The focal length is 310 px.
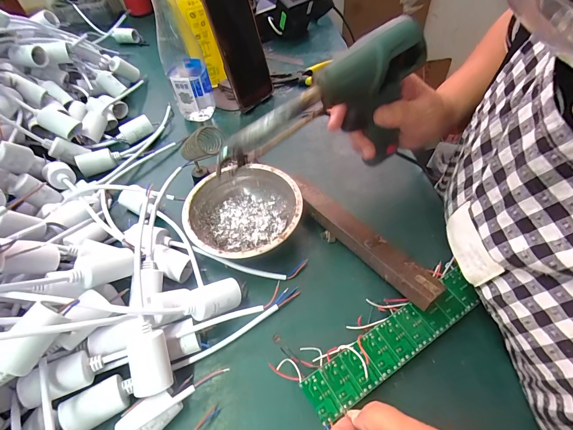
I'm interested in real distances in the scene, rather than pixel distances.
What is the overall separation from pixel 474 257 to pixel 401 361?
10.6 cm

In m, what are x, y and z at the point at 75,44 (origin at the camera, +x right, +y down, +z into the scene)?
(-0.330, -0.267, 0.487)

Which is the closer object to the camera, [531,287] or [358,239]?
[531,287]

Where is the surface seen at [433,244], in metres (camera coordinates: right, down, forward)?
(0.161, 0.032, 0.339)

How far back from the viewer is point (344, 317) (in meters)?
0.299

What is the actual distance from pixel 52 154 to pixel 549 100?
0.520 metres

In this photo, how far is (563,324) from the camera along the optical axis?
17.7 cm

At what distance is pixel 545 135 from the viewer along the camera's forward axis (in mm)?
179

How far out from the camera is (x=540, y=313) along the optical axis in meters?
0.188

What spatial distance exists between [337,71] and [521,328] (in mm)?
214

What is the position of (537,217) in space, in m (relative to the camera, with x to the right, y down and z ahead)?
(0.153, 0.001, 0.189)

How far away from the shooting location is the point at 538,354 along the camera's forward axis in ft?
0.627

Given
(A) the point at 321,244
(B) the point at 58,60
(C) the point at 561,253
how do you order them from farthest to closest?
(B) the point at 58,60 > (A) the point at 321,244 > (C) the point at 561,253

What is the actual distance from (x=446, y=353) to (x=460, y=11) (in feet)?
3.086

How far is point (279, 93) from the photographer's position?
52.2cm

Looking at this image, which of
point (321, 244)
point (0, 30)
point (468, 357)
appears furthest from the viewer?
point (0, 30)

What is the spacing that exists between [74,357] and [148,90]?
0.465 m

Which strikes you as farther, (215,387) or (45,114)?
(45,114)

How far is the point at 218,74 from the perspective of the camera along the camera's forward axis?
0.523 metres

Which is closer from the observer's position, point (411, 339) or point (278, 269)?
point (411, 339)

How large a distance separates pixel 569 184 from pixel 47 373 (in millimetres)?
376

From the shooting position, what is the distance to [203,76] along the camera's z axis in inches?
18.62

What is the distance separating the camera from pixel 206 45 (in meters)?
0.479
